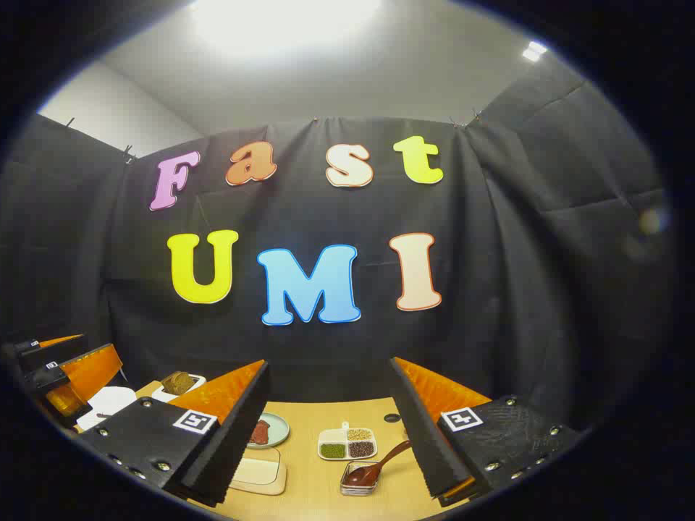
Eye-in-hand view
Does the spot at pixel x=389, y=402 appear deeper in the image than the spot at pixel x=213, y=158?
no

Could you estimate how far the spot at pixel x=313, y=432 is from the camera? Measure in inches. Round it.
It's roughly 20 in from the lens.

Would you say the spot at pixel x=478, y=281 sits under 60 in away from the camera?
yes

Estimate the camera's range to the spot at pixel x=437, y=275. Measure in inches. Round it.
It's roughly 32 in from the lens.

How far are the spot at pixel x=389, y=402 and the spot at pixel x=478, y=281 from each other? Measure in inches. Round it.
Somewhere around 23 in.

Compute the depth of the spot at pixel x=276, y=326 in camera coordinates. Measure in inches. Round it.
That's 30 in.

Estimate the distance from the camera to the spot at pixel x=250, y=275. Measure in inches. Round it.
30 in, roughly.

